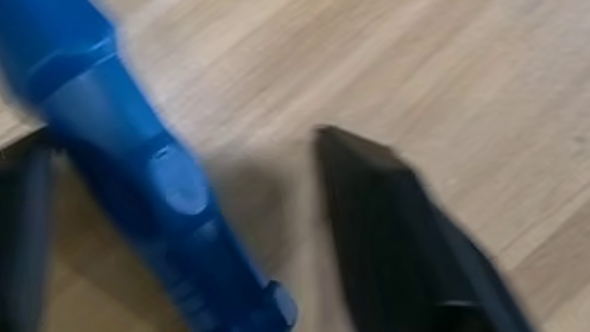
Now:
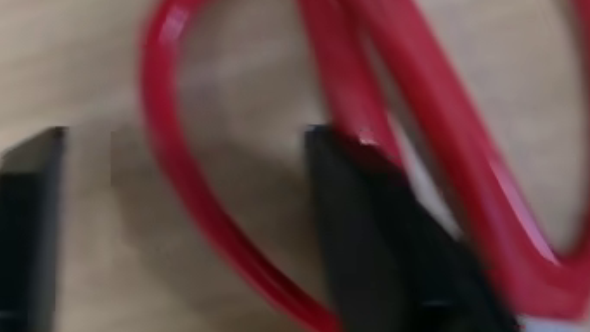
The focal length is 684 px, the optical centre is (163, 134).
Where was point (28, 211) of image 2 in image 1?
on the gripper
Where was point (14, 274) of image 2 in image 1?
on the gripper
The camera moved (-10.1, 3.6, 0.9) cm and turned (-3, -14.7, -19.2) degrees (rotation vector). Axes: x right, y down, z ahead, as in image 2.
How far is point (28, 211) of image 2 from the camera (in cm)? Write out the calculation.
Same point in image 1: it moves with the camera, so can't triangulate
Estimated depth ≈ 10.0 cm
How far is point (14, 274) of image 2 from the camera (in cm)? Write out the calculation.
Same point in image 1: it moves with the camera, so can't triangulate
Estimated depth ≈ 8.8 cm
